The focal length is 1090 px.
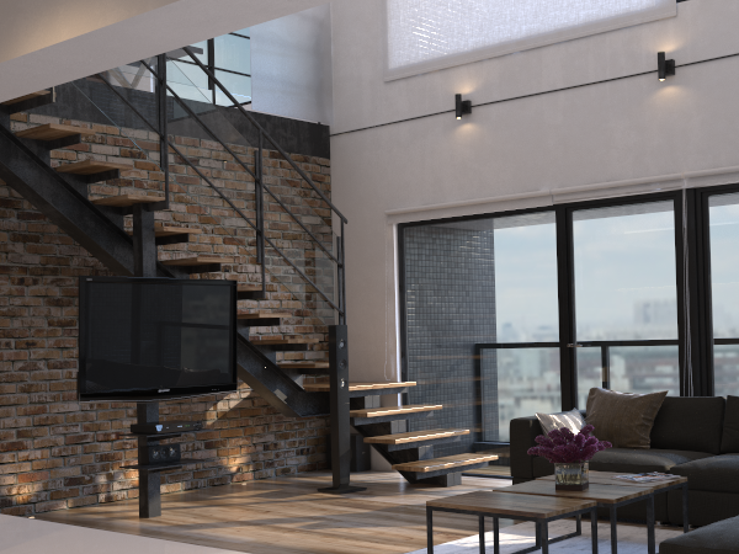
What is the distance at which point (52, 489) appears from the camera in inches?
289

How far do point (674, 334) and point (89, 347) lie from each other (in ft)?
12.6

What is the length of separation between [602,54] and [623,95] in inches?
13.8

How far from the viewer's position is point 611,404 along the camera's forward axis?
22.5 ft

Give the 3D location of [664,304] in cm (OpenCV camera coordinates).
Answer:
(203, 19, 743)

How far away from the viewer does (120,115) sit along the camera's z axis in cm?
676

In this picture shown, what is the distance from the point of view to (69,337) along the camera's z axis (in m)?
7.51

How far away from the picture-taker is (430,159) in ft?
28.7

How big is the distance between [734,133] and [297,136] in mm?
3698

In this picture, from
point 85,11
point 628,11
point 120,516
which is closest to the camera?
point 85,11

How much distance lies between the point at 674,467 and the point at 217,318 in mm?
3082

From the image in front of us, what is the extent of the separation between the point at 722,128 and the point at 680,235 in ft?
2.48

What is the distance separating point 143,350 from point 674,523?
3343 mm

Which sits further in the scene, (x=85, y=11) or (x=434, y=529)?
(x=434, y=529)

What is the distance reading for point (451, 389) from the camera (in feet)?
28.3

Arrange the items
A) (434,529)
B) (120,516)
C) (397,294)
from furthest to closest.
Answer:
(397,294) → (120,516) → (434,529)

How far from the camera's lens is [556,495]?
4.97m

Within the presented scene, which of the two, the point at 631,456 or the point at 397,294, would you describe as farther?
the point at 397,294

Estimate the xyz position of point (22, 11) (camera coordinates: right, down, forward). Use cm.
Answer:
(-133, -101, 428)

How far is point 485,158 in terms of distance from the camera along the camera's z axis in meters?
8.38

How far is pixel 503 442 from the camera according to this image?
8.29 metres

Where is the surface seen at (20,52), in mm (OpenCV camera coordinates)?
(-1340, -862, 4292)

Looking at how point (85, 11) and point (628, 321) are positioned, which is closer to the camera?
point (85, 11)
